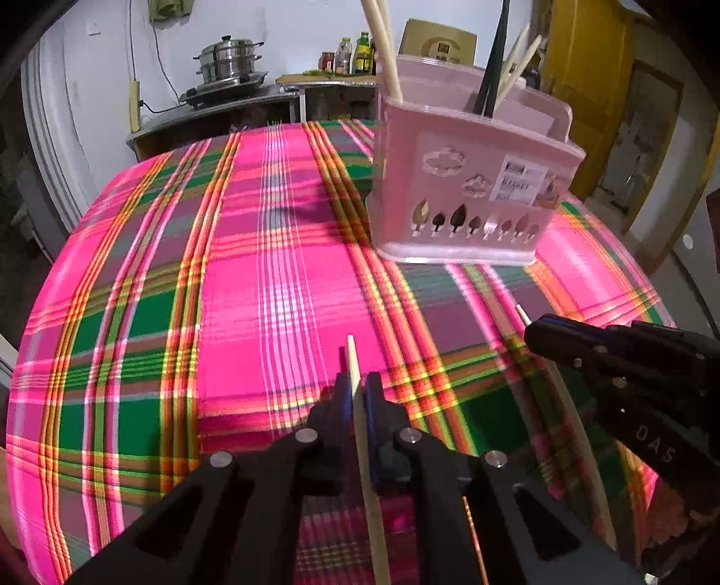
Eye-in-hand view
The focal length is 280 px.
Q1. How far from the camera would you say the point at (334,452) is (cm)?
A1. 7.5 cm.

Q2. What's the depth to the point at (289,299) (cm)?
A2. 16.9 cm.

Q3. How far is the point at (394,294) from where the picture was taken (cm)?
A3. 17.4 cm.

